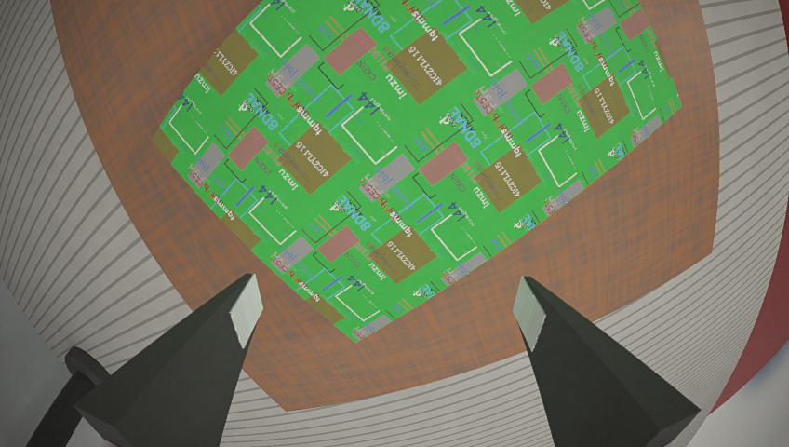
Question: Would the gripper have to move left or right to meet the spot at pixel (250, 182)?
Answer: Measured against the claw, the spot at pixel (250, 182) lies left.

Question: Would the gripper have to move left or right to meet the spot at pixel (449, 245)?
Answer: Measured against the claw, the spot at pixel (449, 245) lies right.

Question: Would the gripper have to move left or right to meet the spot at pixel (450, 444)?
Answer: Measured against the claw, the spot at pixel (450, 444) lies right.

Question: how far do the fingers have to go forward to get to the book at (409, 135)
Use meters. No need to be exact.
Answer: Along the gripper's pointing direction, the book at (409, 135) lies ahead of the fingertips by 0.04 meters.

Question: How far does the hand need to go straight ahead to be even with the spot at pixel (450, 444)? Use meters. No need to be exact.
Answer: The approach depth from the fingertips to the spot at pixel (450, 444) is about 0.07 meters.

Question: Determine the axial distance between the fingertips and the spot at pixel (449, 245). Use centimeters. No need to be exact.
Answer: In the gripper's forward direction, the gap from the tips to the spot at pixel (449, 245) measures 4 centimeters.

